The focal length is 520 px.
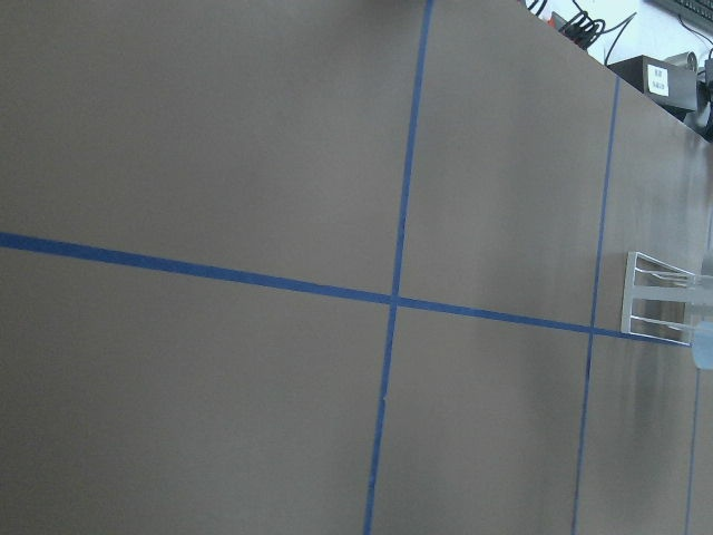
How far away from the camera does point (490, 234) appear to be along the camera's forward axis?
0.643 meters

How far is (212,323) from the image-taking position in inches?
17.25

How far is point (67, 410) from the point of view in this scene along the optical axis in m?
0.376

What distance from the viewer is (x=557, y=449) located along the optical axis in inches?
28.81

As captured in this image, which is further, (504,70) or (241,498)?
(504,70)

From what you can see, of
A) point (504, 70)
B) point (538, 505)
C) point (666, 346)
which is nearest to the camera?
point (504, 70)

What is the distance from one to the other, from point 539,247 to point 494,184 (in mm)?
122

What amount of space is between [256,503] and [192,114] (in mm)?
342

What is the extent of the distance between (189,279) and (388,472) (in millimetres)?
297

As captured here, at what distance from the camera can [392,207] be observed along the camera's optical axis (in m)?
0.550

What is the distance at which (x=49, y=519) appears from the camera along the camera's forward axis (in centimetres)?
37.0

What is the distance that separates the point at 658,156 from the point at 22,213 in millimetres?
941

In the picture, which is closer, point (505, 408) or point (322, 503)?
point (322, 503)

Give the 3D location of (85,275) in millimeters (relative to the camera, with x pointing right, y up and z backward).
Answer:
(-200, -4, -382)

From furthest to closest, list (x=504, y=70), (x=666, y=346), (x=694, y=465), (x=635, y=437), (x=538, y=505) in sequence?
(x=694, y=465), (x=666, y=346), (x=635, y=437), (x=538, y=505), (x=504, y=70)

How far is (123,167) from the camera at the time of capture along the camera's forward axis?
1.295 feet

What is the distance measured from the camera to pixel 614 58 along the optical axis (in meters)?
0.980

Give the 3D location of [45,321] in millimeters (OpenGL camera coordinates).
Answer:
(-222, -36, -367)

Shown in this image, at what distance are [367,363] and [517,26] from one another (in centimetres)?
47.2

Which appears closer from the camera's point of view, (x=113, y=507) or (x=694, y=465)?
(x=113, y=507)

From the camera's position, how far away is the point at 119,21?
391 mm

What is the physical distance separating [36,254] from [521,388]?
0.571 m

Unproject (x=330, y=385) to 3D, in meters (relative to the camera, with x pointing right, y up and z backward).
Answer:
(-0.026, -0.112, -0.508)
